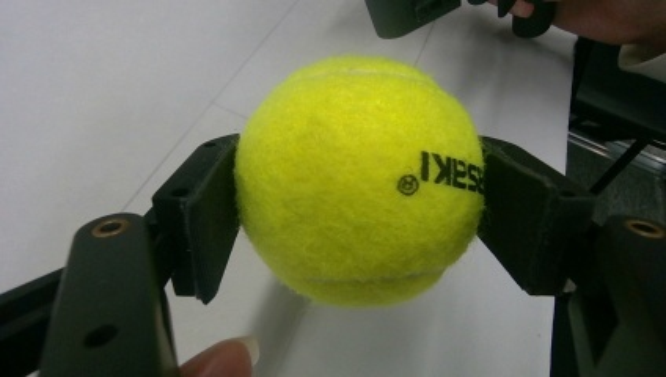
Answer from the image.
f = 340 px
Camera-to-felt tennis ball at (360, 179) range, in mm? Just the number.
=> 66
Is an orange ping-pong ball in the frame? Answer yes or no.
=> no
